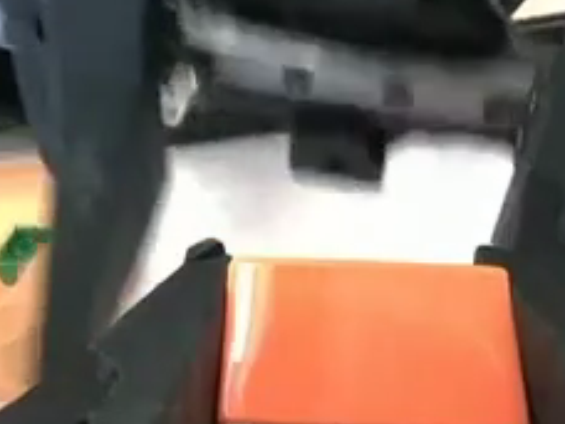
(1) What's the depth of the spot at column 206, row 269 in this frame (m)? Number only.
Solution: 0.097
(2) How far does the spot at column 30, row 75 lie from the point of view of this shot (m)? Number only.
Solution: 0.137
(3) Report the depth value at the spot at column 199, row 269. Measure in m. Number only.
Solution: 0.097
